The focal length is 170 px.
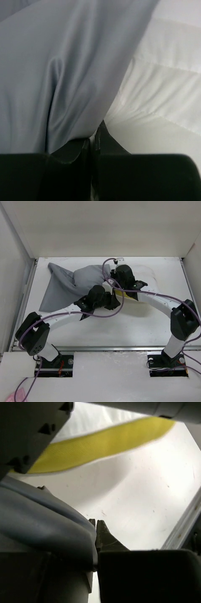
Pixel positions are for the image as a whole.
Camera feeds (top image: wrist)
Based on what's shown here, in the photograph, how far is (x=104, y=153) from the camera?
7.6 centimetres

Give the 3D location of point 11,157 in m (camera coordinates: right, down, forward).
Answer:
(-0.018, 0.012, 0.034)

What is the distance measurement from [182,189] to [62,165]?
0.029 m

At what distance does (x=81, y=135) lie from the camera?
103 mm

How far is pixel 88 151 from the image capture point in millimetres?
80

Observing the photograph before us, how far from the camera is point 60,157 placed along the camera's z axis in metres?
0.070

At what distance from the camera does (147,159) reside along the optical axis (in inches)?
1.30

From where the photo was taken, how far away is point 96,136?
10.1cm

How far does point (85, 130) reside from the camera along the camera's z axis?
0.114m

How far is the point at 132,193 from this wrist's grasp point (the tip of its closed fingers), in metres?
0.121

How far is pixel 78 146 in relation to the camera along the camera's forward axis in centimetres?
8.7

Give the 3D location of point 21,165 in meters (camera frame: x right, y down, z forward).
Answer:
(-0.016, 0.013, 0.032)

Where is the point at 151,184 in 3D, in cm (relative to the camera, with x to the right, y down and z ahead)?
(0.9, 1.5, 3.0)

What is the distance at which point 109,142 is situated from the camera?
0.092 m

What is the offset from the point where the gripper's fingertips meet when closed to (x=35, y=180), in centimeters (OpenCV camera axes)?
(-0.8, -0.5, -11.8)
